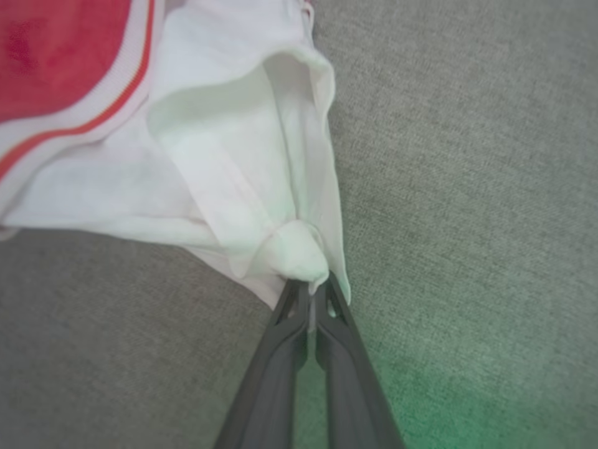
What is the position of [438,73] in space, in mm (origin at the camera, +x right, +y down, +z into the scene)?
(56, -60, 120)

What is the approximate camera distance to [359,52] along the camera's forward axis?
12.3 cm

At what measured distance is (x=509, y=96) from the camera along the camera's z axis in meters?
0.118

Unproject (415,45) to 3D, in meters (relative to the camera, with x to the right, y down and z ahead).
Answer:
(0.048, -0.074, 0.124)

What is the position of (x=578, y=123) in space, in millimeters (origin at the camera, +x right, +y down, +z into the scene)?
(111, -40, 115)

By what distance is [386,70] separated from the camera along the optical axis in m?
0.121

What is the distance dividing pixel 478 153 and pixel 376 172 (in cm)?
4.1

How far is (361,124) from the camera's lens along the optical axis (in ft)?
0.382

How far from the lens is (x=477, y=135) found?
0.381 ft

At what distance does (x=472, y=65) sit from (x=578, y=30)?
6.3 cm

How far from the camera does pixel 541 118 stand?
0.116 metres

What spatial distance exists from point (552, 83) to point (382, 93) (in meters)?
0.073

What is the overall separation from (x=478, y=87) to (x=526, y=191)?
45mm

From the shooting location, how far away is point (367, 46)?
0.407ft

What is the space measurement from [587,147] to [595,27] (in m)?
0.071

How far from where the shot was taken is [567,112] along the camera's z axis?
11.6 centimetres

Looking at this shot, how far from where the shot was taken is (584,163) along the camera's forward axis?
114 mm

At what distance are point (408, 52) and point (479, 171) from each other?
0.185 ft
